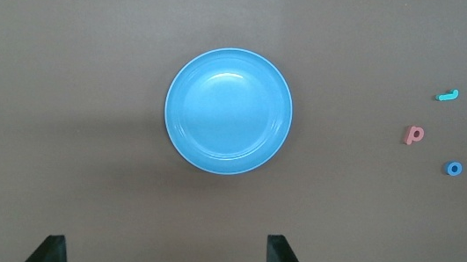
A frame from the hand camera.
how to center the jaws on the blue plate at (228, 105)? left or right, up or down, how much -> 7.1 cm right, 4.3 cm up.
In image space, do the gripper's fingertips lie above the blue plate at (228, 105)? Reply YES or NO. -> NO.
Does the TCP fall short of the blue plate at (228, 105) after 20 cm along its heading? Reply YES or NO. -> YES.
